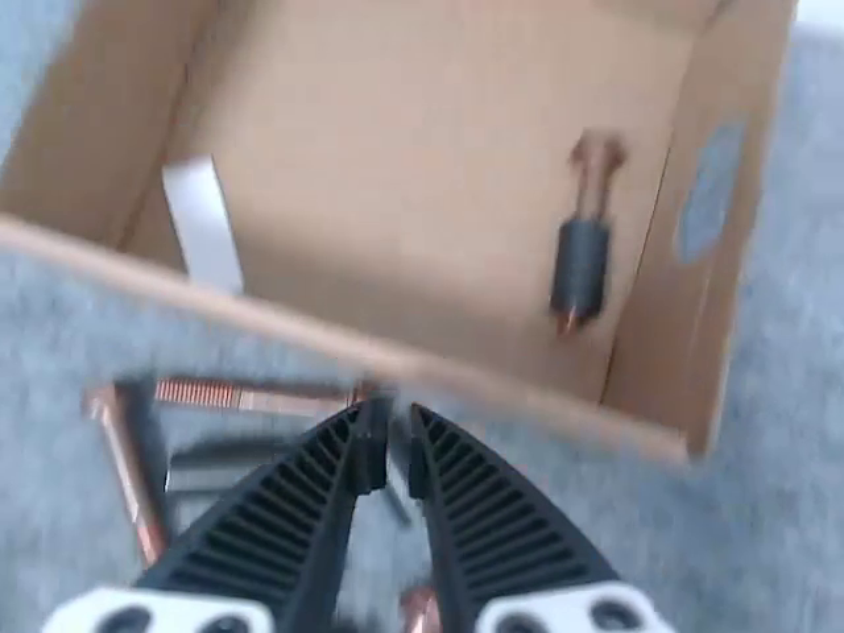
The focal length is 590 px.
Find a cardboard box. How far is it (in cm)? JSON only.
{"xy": [388, 141], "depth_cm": 23.2}
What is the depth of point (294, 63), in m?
0.234
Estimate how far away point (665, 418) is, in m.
0.174
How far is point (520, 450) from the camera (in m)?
0.215
